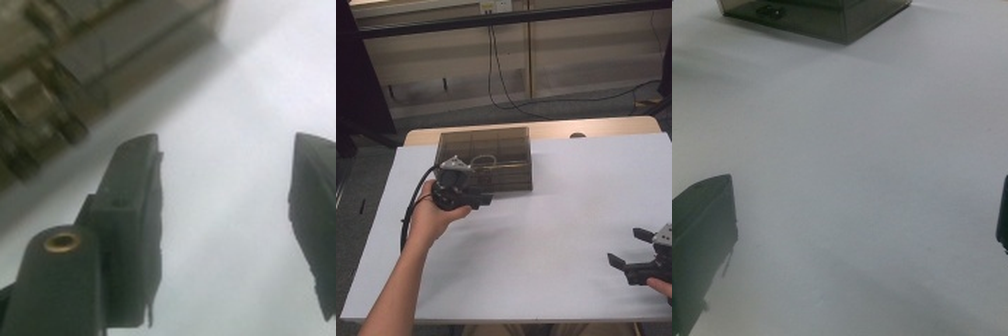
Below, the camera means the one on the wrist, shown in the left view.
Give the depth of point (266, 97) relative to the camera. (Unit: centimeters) Roughly 23.0 cm.
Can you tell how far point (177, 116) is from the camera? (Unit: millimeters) Roughly 219 mm.
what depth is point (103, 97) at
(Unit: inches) Roughly 7.7 in.
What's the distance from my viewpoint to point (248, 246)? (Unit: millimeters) Roughly 195 mm.
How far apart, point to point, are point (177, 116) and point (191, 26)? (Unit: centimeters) Roughly 4.5 cm.
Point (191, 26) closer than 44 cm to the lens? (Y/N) Y.
